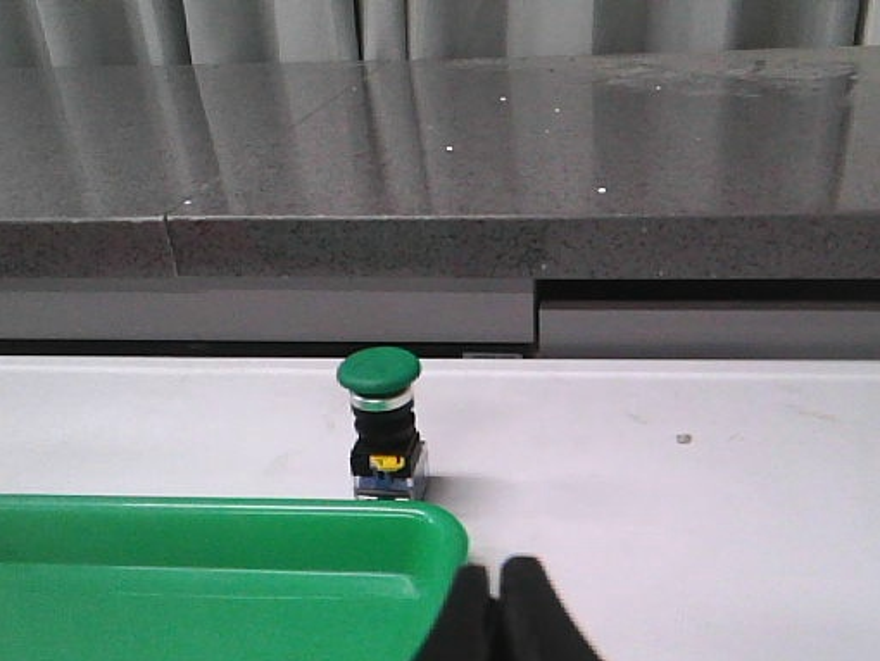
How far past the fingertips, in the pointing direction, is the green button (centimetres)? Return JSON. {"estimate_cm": 26.3}
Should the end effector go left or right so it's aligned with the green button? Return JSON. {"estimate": "left"}
